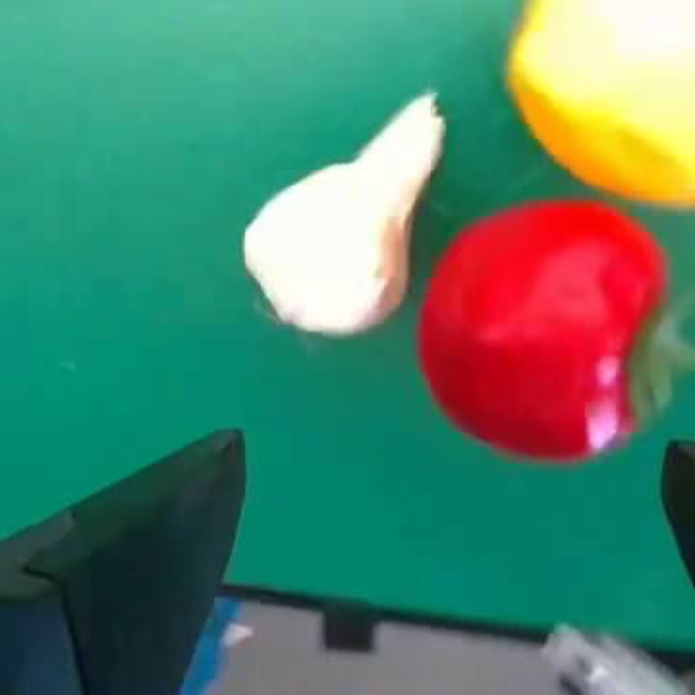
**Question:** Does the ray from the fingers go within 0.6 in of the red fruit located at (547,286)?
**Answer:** No

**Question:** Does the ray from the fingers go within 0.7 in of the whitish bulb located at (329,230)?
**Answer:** No

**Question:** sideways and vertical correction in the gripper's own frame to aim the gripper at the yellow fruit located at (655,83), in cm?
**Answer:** Right 4.4 cm; up 6.2 cm

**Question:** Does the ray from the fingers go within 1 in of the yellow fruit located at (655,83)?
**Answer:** No

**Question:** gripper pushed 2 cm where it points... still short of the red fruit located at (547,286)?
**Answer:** Yes

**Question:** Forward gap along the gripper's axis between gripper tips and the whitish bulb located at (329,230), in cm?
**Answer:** Approx. 6.8 cm

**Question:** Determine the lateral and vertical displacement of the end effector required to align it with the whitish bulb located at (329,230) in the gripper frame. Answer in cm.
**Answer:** Left 2.9 cm; up 2.8 cm

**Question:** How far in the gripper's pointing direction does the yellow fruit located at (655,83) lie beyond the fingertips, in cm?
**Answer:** Approx. 4.8 cm

